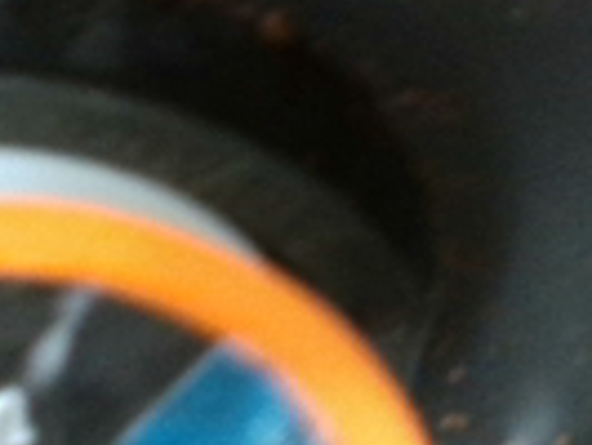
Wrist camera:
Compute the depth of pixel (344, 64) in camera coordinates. Around 8.1 centimeters.
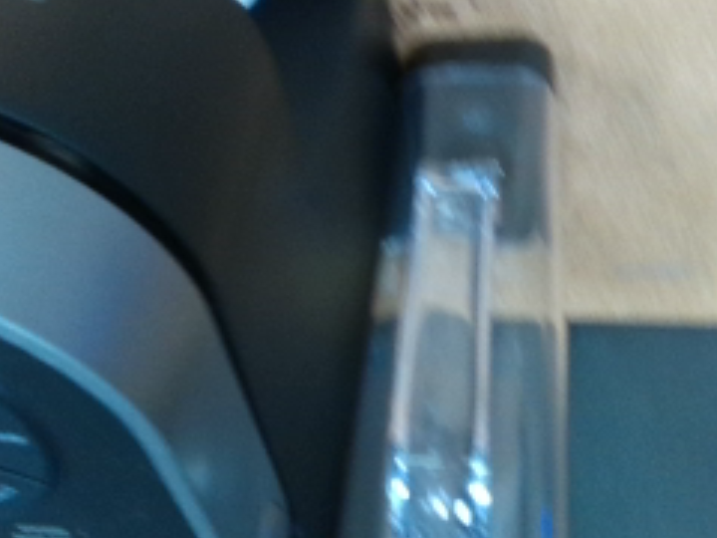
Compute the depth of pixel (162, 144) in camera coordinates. Around 18.8 centimeters.
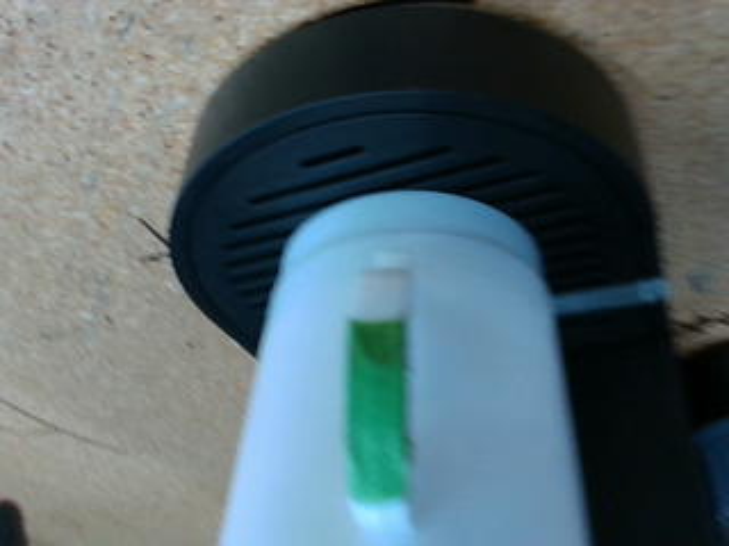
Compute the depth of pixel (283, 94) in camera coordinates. Around 13.8 centimeters.
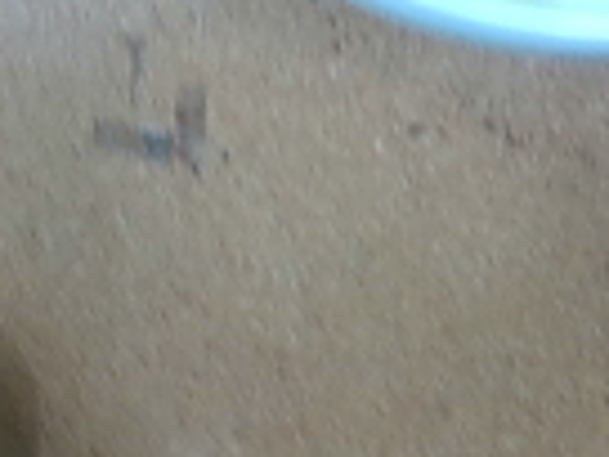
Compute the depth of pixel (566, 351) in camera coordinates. Around 55.9 centimeters.
